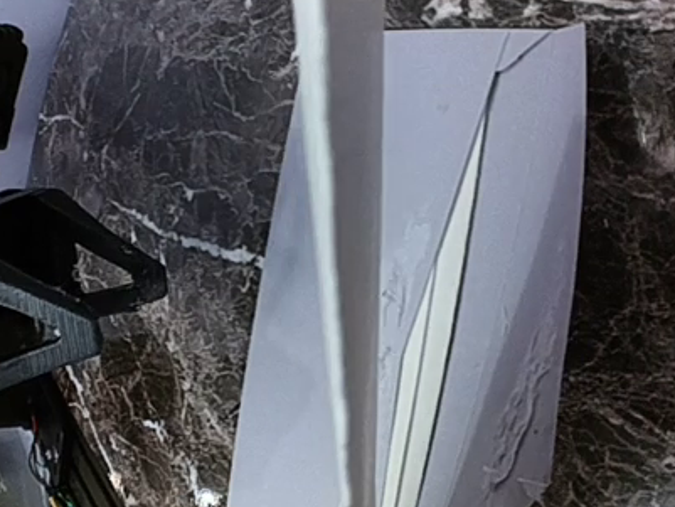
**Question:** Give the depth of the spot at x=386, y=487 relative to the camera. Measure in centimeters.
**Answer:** Around 18.8 cm

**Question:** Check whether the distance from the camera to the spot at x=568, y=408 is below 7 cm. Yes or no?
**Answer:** No

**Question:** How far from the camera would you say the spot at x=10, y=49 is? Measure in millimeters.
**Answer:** Around 197 mm

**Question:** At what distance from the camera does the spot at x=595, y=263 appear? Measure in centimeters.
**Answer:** Around 14.5 cm

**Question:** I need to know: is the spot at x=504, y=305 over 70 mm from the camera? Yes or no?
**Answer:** Yes

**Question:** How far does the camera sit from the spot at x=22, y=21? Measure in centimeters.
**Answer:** Around 51.8 cm

